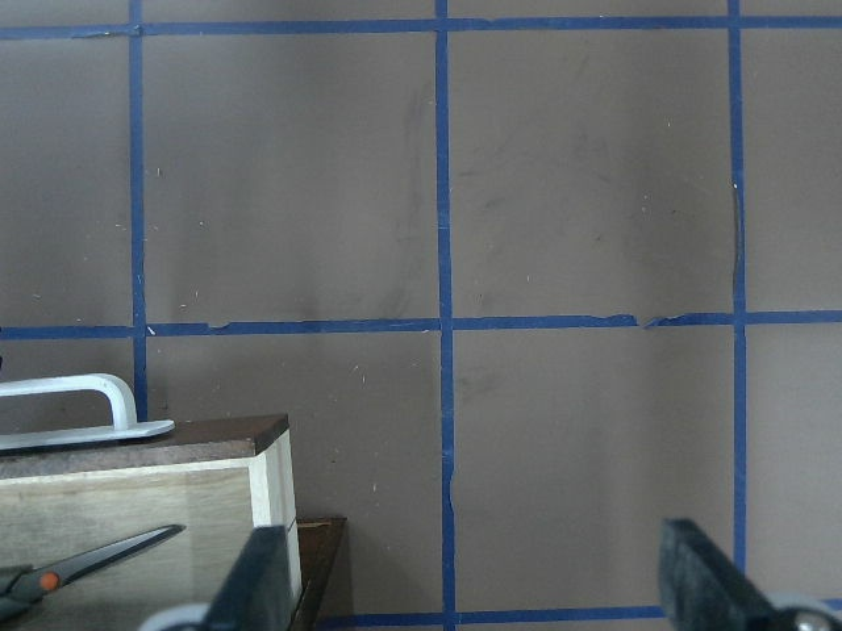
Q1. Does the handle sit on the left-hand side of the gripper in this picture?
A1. yes

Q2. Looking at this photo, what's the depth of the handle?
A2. 373 mm

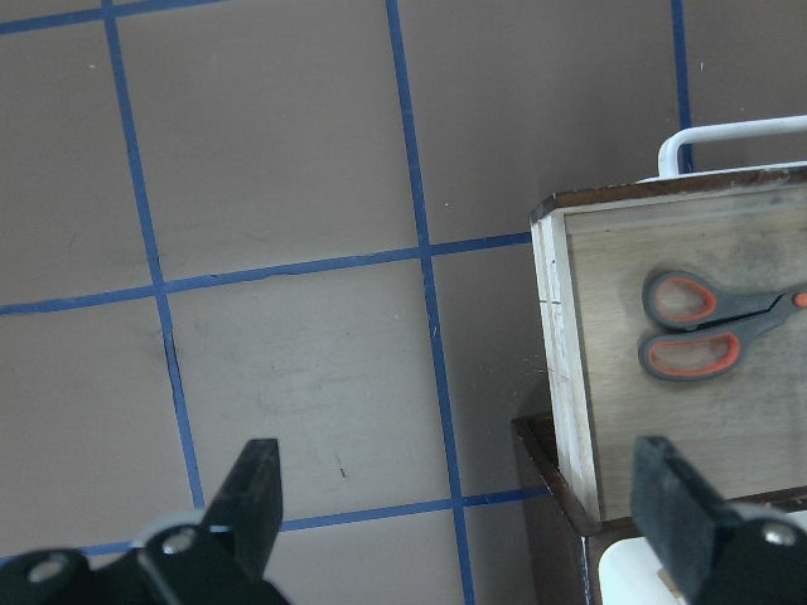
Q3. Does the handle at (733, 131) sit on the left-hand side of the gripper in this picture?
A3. no

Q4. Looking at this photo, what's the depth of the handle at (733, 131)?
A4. 376 mm

